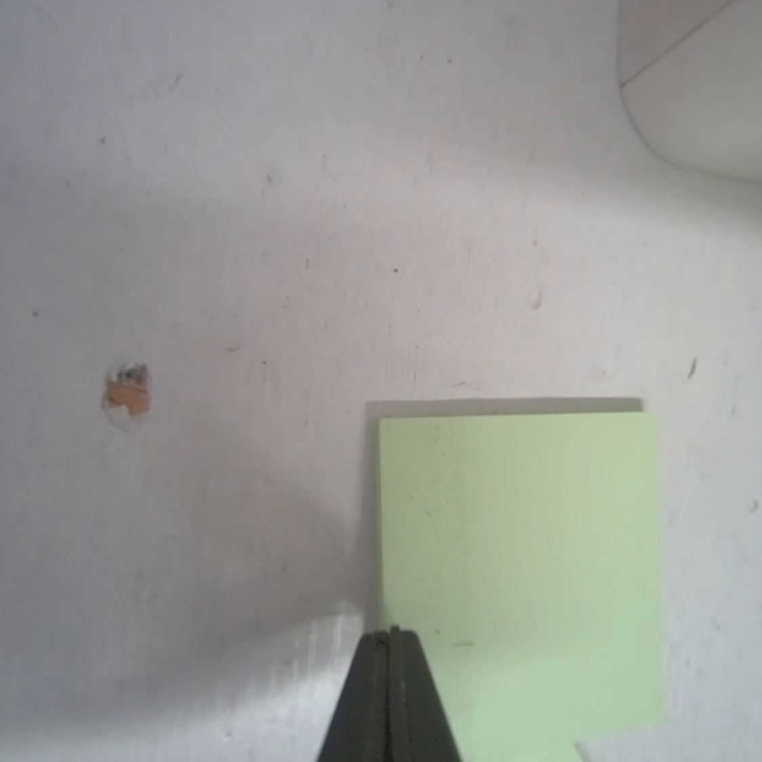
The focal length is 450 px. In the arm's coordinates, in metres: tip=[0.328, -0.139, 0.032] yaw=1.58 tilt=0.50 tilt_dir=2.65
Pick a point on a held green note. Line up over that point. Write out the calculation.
Held green note: at (518, 560)
Spot straight below the gripper: (350, 601)
Gap right in the image ≈ 0.042 m
Gap up in the image ≈ 0.007 m
Image right, in the arm's axes = (cos(yaw), sin(yaw)) = (cos(1.58), sin(1.58)) = (-0.009, 1.000)
Image up, in the arm's axes = (-sin(yaw), cos(yaw)) = (-1.000, -0.009)
Move = gap right × image right + gap up × image up = 0.042 × (-0.009, 1.000) + 0.007 × (-1.000, -0.009) = (-0.007, 0.042) m
New position = tip + move = (0.328, -0.139) + (-0.007, 0.042) = (0.321, -0.097) m
Distance to move = √((-0.007)² + 0.042²) = 0.043 m
Lined up before the move (within 0.02 m)? 0.043 ≥ 0.02, so no
